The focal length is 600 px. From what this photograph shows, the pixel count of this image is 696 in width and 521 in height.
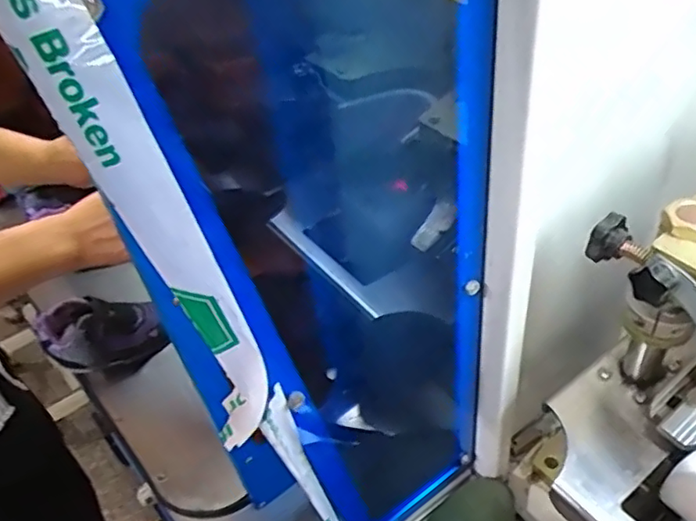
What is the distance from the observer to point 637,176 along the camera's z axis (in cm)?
51.6

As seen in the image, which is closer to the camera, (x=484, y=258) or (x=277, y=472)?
(x=484, y=258)

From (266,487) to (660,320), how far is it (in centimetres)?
43.0

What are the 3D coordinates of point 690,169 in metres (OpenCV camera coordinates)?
(0.314, -0.084, 0.528)

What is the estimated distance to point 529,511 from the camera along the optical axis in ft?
1.951

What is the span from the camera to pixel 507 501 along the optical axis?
0.576 m

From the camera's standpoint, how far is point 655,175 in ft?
1.724

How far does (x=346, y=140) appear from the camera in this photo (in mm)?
642

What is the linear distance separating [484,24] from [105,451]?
65.38 inches

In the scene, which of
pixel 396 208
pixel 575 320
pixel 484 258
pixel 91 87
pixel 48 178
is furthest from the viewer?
pixel 48 178

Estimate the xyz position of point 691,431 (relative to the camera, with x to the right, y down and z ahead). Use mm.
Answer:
(254, 126, 414)

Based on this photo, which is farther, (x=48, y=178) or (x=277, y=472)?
(x=48, y=178)

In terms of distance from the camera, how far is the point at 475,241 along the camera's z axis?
1.353 feet

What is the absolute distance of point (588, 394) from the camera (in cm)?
47.9

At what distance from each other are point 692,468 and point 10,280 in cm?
60.4

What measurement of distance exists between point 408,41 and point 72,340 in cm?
54.9

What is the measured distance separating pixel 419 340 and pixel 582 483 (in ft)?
0.995

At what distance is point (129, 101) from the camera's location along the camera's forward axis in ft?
0.693

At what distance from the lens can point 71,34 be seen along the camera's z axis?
0.664 ft

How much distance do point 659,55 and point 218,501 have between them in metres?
0.597

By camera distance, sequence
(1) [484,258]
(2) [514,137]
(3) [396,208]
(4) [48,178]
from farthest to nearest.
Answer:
1. (4) [48,178]
2. (3) [396,208]
3. (1) [484,258]
4. (2) [514,137]

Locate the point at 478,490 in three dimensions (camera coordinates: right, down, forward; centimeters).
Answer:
(13.0, 23.1, 57.7)

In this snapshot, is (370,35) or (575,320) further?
(370,35)
